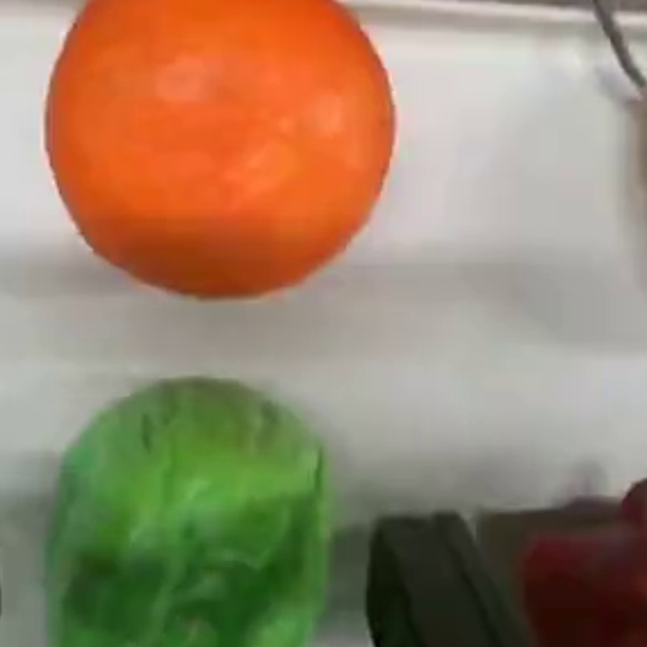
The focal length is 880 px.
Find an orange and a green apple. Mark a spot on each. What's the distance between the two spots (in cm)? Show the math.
Orange: at (219, 117), depth ≈ 15.9 cm
Green apple: at (190, 561), depth ≈ 16.7 cm
Difference across the image ≈ 8.3 cm
Depth difference = 16.7 − 15.9 = 0.8 cm
Distance = √(difference across the image² + depth difference²) = √(8.3² + 0.8²) = 8.3 cm
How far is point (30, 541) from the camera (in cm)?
23.0
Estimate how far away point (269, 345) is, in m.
0.234
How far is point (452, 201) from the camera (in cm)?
23.6
